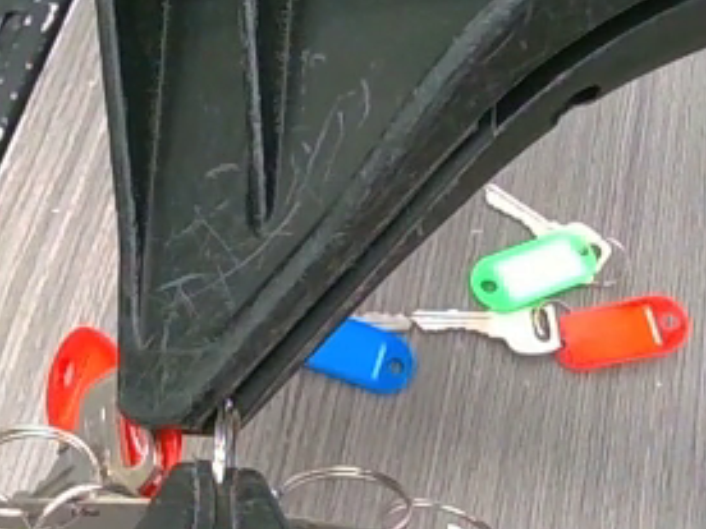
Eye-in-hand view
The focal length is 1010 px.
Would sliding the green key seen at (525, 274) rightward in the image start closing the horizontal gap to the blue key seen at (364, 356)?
no
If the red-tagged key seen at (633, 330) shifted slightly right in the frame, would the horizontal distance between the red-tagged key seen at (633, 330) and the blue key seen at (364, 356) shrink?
no
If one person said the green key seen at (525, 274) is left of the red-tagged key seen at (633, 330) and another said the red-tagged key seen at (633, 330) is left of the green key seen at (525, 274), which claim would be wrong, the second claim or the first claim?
the second claim
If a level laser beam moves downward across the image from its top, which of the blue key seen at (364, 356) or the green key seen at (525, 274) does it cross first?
the green key
